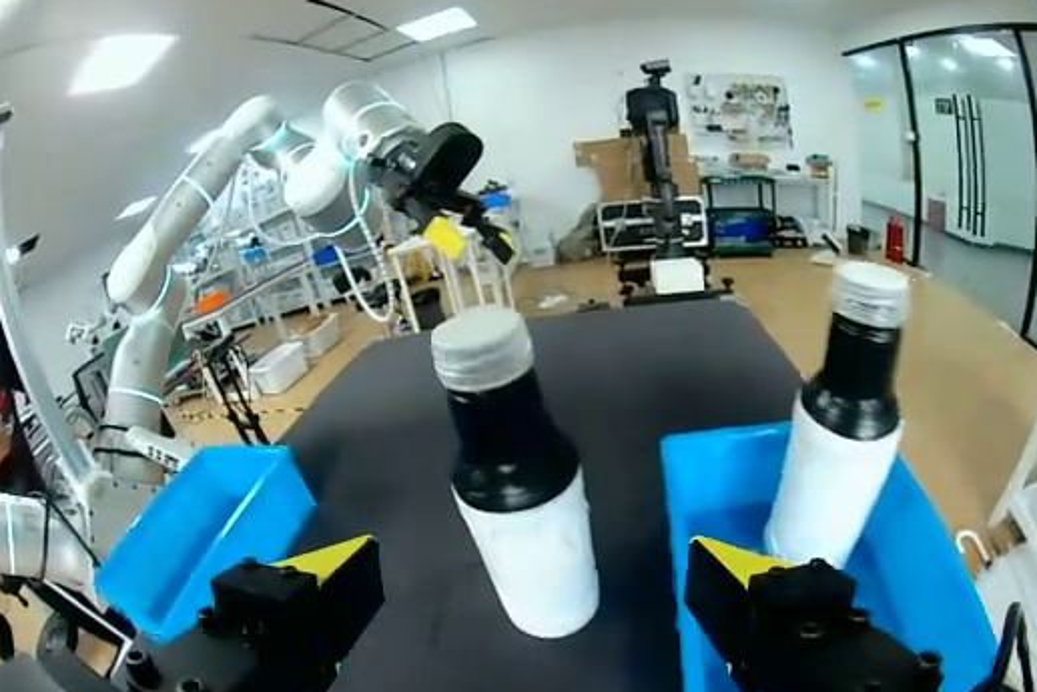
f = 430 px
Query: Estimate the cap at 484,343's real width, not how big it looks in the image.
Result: Approx. 3.9 centimetres.
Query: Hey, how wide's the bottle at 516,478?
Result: Approx. 6.0 centimetres.
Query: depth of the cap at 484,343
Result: Approx. 15.6 centimetres.
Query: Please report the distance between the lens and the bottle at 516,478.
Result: Approx. 18.0 centimetres.
